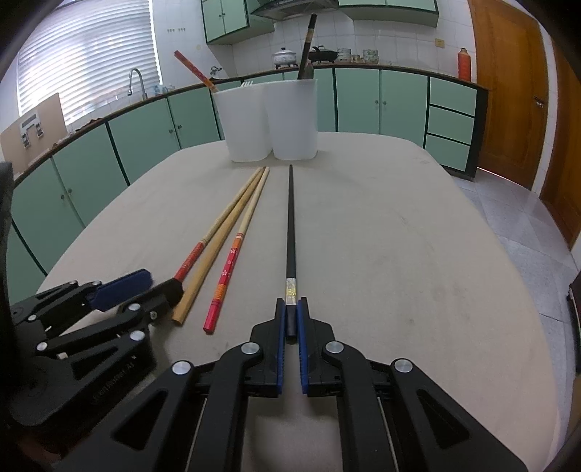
Range to the point at (243, 274)?
It's 15.4 cm away.
Find the distance between the point at (233, 161) and the camera.
34.4 cm from the camera.
Quick check: how far is the point at (233, 161) from the point at (187, 397)?
Roughly 35.3 cm.
Tell me how far it is between the point at (264, 306) and the point at (243, 274).
3.3 cm
How far is it from the point at (302, 64) over to the point at (309, 426)?
Straight line: 33.6 cm.
Hey, which is nearer the camera, the point at (309, 426) or the point at (264, 306)?
That would be the point at (309, 426).
